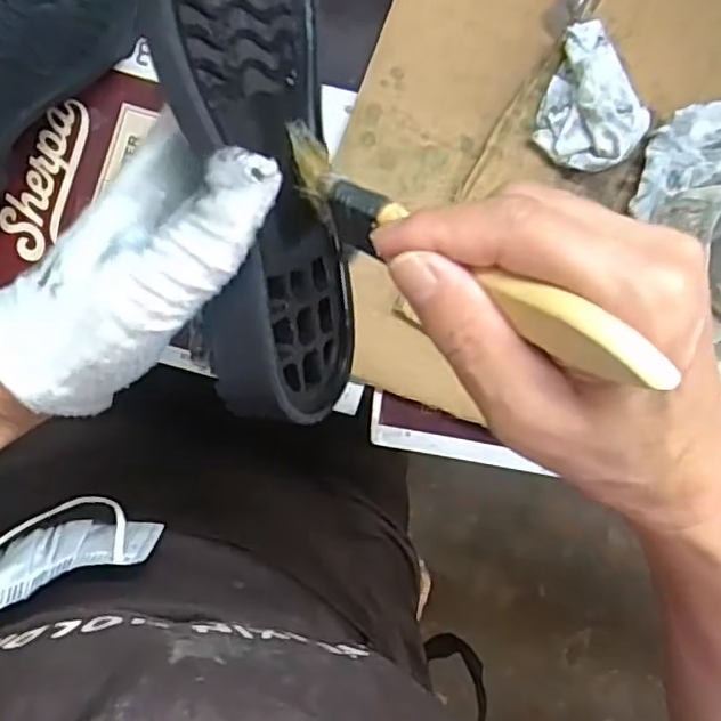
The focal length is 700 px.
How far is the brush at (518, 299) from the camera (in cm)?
20.5
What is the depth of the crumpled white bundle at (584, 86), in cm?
37.3
